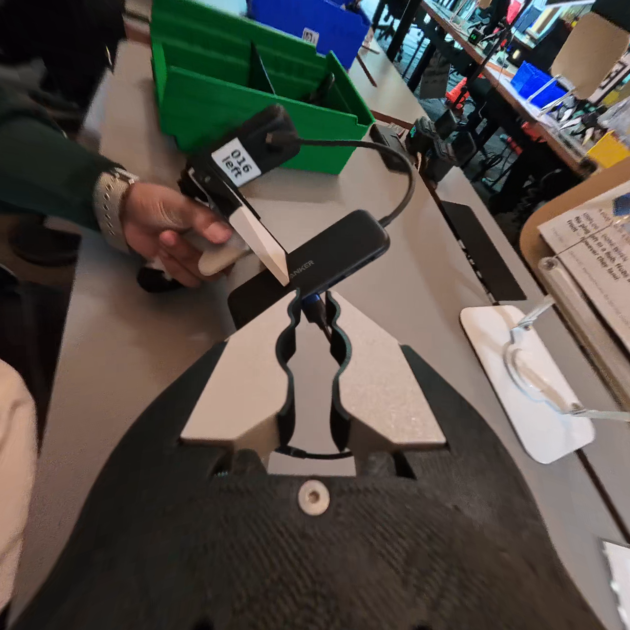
How far away does pixel (390, 88) sit from the point where this was shot? In centimetres, please.
Its depth is about 79.7 cm.

How far away does pixel (281, 155) sit from the point where this was shot? In centimetres, please.
Its depth is about 26.0 cm.

How far away does pixel (307, 59) sit from the point where this was shot? In centimetres, please.
Its depth is about 47.4 cm.

How far away does pixel (562, 398) sit from the point where this was shot? In centimetres, please.
Its depth is about 39.7 cm.

How far away does pixel (605, 303) sit from the point where this was shot? In centimetres, please.
Its depth is about 25.7 cm.

How far away does pixel (581, 0) sit from the point where this was shot? In centimetres, please.
Its depth is about 129.8 cm.

Quick one: depth of pixel (5, 8)? In centimetres, please.
60.9 cm, roughly.

